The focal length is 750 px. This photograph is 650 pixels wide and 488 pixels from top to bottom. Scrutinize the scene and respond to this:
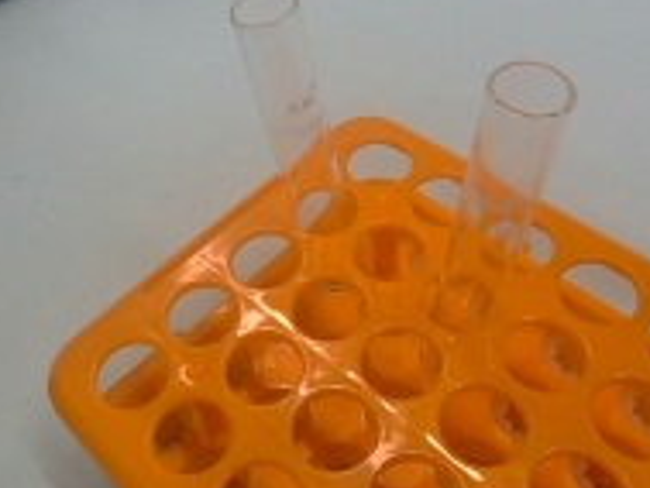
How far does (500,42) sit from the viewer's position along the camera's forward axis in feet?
1.04

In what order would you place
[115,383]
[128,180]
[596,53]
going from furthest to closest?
1. [596,53]
2. [128,180]
3. [115,383]

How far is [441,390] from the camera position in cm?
17.0

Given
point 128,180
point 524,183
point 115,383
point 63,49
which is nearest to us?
point 524,183

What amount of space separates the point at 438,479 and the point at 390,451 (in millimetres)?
11

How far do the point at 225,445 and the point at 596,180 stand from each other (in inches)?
6.61

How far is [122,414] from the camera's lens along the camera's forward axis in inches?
6.72

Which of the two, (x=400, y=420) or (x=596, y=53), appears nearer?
(x=400, y=420)

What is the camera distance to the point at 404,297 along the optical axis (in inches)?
7.30

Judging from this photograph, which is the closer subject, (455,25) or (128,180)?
(128,180)

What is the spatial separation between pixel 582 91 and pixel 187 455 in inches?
8.32

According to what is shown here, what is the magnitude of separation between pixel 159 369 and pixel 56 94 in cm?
18.3

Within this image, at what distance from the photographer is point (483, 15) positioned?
1.083 ft

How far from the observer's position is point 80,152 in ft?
0.97

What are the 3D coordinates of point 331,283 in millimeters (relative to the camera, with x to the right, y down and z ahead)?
(1, 10, 191)

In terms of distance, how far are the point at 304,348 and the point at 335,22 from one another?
20.1cm

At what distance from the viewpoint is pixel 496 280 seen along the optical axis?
0.17 m

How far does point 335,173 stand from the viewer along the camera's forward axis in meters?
0.20

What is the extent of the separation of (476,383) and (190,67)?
8.23 inches

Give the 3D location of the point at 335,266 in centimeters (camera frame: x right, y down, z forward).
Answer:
(0.2, 0.5, 19.2)

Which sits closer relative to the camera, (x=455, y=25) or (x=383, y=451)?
(x=383, y=451)

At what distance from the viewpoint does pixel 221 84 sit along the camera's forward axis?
0.31 meters

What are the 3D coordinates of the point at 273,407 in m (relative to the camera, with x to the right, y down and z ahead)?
(-0.012, 0.036, 0.169)
